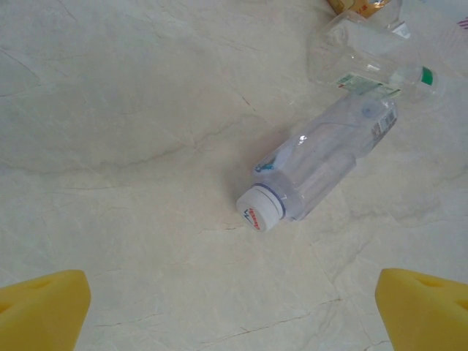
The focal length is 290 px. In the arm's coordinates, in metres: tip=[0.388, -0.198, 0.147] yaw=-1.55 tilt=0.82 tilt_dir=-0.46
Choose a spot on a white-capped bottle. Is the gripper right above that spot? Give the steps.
White-capped bottle: pixel (322, 164)
Spot straight below the gripper: (152, 267)
Error right in the picture ≈ 0.117 m
Error up in the picture ≈ 0.076 m
Picture right, in the arm's axes = (cos(yaw), sin(yaw)) = (cos(-1.55), sin(-1.55)) = (0.021, -1.000)
Picture up, in the arm's axes = (-sin(yaw), cos(yaw)) = (1.000, 0.021)
Move = error right × picture right + error up × picture up = 0.117 × (0.021, -1.000) + 0.076 × (1.000, 0.021) = (0.078, -0.115) m
Goal = tip + move = (0.388, -0.198) + (0.078, -0.115) = (0.466, -0.313) m
Length of the move = √(0.078² + (-0.115)²) = 0.139 m
Lined up (within 0.02 m)? 0.139 ≥ 0.02, so no
